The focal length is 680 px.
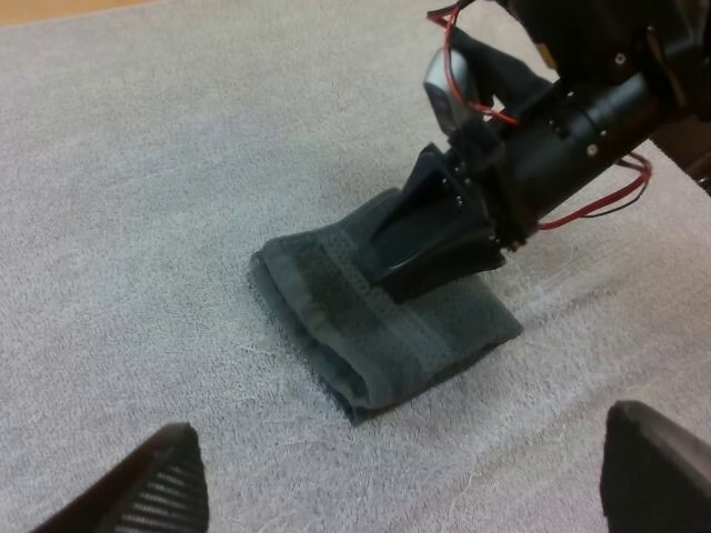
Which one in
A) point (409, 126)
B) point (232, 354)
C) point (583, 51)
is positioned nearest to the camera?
point (583, 51)

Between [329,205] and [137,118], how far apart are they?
0.16 metres

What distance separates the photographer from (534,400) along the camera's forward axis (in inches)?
18.42

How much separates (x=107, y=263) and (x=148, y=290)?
33 millimetres

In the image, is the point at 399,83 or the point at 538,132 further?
the point at 399,83

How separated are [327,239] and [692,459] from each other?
429 mm

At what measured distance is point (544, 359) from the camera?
0.49m

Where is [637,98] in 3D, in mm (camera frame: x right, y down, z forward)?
(131, -87, 330)

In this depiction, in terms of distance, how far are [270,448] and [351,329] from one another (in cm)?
10.0

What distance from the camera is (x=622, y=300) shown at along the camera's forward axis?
54.8 centimetres

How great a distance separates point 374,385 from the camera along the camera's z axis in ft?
1.41

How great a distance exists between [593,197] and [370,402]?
31.9 centimetres

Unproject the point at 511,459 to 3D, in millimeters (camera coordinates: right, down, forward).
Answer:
(93, 117, 436)

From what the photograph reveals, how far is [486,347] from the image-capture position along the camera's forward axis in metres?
0.48

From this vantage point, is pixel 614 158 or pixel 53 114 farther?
pixel 53 114

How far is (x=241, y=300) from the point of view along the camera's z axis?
1.484ft

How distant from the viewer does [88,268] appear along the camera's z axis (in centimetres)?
43.5

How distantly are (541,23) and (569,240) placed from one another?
0.28 metres

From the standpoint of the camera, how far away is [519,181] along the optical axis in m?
0.34

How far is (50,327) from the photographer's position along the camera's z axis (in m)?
0.41

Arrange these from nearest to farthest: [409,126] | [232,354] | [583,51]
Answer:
[583,51] < [232,354] < [409,126]

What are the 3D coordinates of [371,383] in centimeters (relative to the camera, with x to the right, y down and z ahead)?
(0.4, 6.7, 42.8)
